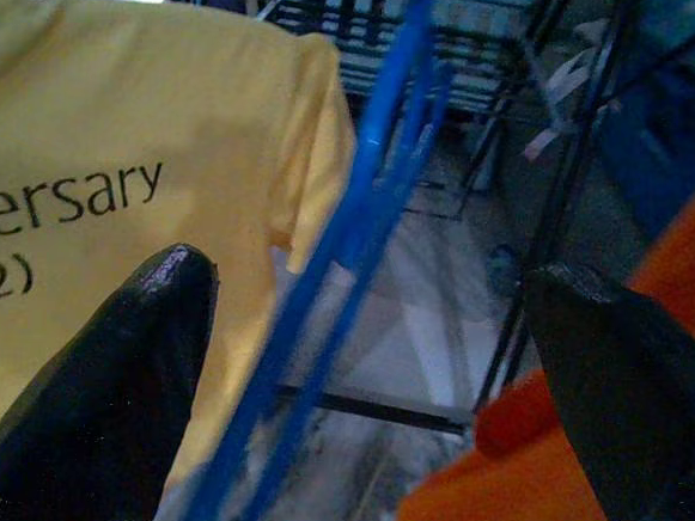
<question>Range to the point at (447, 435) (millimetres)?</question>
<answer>Roughly 881 mm from the viewpoint.</answer>
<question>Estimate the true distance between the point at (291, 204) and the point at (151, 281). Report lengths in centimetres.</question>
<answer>roughly 26.6 cm</answer>
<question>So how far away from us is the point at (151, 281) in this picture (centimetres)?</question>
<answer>Roughly 7.8 cm from the viewpoint.</answer>
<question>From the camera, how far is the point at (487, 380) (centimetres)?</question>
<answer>The point at (487, 380) sits about 88.0 cm away.</answer>
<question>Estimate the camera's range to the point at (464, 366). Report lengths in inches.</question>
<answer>39.2 in, roughly.</answer>
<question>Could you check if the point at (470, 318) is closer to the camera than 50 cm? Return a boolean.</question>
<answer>false</answer>
